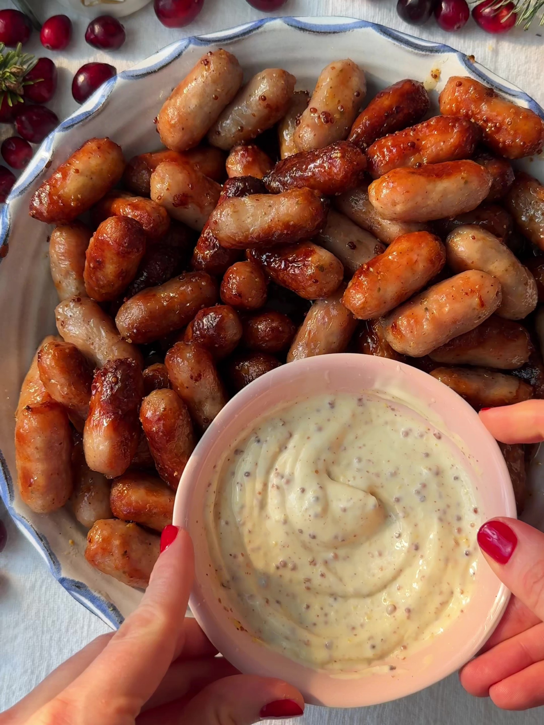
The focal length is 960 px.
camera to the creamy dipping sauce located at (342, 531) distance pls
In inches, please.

13.1 inches

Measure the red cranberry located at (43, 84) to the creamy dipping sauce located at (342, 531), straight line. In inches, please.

9.3 inches

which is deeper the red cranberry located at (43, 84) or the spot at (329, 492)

the red cranberry located at (43, 84)

